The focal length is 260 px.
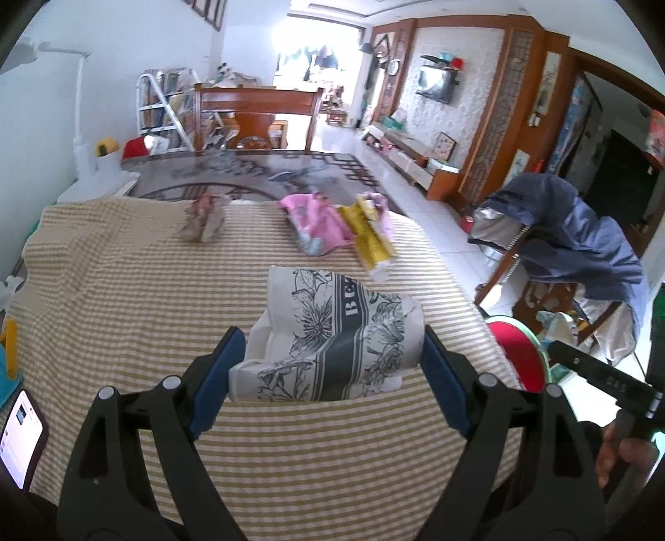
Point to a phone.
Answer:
(21, 425)

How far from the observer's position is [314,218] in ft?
1.126

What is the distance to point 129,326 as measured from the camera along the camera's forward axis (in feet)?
0.748

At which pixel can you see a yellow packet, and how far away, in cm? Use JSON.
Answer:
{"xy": [370, 237], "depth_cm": 36.7}

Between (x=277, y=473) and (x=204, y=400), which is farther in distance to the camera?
(x=277, y=473)

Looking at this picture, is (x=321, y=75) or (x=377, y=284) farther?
(x=321, y=75)

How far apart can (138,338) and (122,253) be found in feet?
0.558

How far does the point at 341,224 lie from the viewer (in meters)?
0.342

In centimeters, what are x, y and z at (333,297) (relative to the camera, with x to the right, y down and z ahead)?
(0.1, 1.7, 11.5)

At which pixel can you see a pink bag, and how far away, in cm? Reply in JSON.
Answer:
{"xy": [320, 225], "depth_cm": 34.3}

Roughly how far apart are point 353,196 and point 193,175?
1.278 ft

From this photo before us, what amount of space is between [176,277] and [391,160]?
3305 millimetres

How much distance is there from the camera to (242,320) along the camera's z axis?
0.915 ft

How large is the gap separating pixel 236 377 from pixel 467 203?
2.824 m

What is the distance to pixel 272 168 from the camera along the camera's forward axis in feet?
2.018

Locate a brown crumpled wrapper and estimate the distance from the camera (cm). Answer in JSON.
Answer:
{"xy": [204, 221], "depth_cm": 33.5}

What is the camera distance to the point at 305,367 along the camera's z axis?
3.69 inches

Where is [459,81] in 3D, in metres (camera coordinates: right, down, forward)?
(1.533, -2.149, 2.215)

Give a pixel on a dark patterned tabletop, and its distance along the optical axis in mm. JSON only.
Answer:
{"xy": [249, 175], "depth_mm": 566}

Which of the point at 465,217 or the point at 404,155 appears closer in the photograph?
the point at 465,217

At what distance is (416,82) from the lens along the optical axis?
9.676 feet

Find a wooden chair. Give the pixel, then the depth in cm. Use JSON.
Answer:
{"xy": [258, 117], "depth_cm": 70.0}

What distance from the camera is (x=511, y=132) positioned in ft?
5.626
